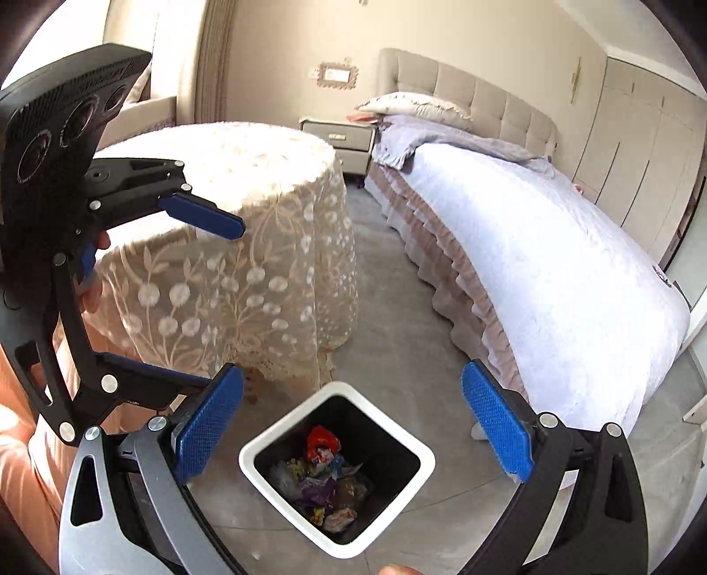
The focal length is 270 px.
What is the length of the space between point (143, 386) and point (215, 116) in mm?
1871

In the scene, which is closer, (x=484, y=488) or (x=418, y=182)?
(x=484, y=488)

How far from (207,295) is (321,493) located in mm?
384

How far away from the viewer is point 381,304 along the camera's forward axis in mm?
963

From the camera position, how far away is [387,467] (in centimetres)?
40.6

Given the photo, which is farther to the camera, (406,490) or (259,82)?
(259,82)

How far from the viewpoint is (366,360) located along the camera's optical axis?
0.78 meters

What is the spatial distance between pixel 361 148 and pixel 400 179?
0.56 metres

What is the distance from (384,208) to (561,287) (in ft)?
3.83

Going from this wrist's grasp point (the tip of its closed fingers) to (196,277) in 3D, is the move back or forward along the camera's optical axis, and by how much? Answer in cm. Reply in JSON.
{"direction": "forward", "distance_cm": 11.3}

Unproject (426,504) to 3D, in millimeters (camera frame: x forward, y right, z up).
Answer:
(475, 174, -495)

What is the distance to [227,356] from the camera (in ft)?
1.29

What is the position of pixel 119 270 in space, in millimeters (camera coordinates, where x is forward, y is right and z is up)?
(177, -209, 19)

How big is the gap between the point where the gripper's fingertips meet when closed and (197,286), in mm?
204

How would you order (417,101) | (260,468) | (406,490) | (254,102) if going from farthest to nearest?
(254,102)
(417,101)
(260,468)
(406,490)

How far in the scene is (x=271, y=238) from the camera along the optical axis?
11.63 inches

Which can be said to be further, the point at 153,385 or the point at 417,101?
the point at 417,101

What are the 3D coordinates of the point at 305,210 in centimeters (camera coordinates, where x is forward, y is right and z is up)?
(33.2, -5.9, 10.3)

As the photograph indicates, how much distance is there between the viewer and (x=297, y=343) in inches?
16.03

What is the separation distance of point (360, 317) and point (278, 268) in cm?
60.3

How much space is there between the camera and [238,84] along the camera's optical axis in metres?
1.35

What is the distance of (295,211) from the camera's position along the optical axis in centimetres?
31.5

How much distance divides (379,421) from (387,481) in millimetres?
191

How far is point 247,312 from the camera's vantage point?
349mm

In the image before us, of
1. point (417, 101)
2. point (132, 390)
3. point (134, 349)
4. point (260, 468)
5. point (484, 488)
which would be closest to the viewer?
point (132, 390)

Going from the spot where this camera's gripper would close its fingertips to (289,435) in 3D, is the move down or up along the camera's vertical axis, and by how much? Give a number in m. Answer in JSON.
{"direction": "down", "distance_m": 0.174}

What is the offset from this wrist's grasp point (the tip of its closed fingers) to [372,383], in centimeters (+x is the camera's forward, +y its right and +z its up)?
(59.3, 5.6, -21.6)
